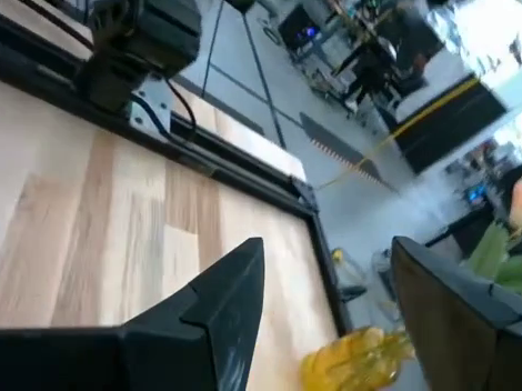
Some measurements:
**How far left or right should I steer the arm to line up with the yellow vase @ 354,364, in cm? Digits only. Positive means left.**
-5.3

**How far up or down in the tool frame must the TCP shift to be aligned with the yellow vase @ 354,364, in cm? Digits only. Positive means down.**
25.1

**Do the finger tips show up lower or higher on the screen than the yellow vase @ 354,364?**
higher

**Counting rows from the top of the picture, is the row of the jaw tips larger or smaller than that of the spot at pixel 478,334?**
smaller

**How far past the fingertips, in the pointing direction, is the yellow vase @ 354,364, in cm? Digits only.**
19.6

